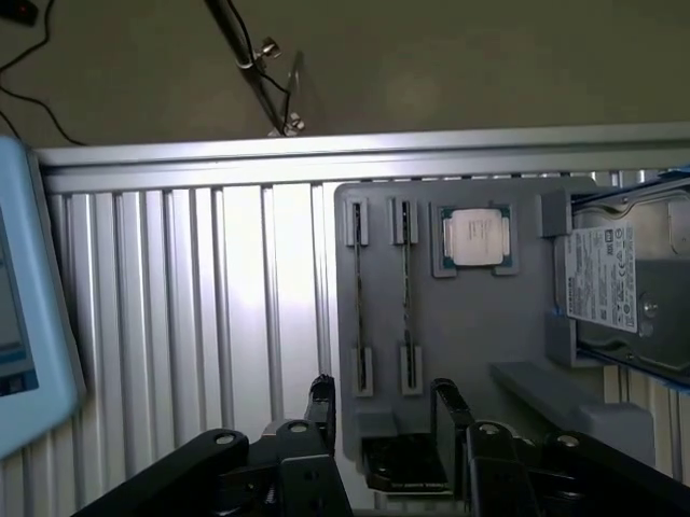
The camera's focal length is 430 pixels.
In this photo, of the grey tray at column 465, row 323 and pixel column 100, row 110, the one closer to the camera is the grey tray at column 465, row 323.
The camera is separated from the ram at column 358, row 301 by 32.0 centimetres.
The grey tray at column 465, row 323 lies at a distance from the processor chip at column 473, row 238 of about 6.6 centimetres.
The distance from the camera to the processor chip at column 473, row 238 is 31.4 centimetres.
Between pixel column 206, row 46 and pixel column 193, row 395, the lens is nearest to pixel column 193, row 395.
